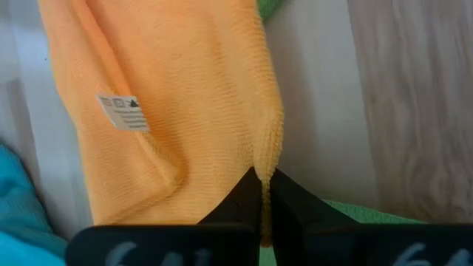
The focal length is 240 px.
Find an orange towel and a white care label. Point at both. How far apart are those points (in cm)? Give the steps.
Orange towel: at (174, 52), depth ≈ 13.1 cm
White care label: at (120, 106), depth ≈ 13.5 cm
Difference across the image ≈ 4.3 cm
Depth difference = 13.5 - 13.1 = 0.4 cm
Distance = √(difference across the image² + depth difference²) = √(4.3² + 0.4²) = 4.3 cm
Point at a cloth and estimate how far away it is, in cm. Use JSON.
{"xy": [32, 247], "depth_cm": 17.5}
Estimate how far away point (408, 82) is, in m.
0.096
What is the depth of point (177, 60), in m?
0.131
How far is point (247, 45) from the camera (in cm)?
10.1
